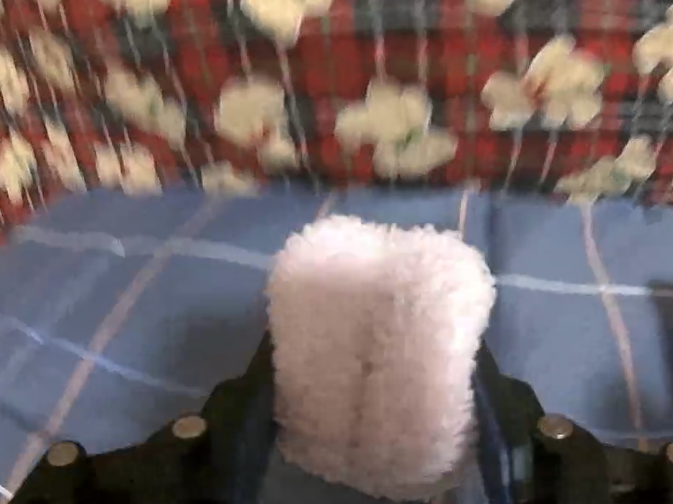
**Please compare the pale pink fluffy puff and the blue checked tablecloth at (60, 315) and say which is nearer to the camera.**
The pale pink fluffy puff

**Let's figure out how wide the pale pink fluffy puff is. I need it in inches.**
2.0 in

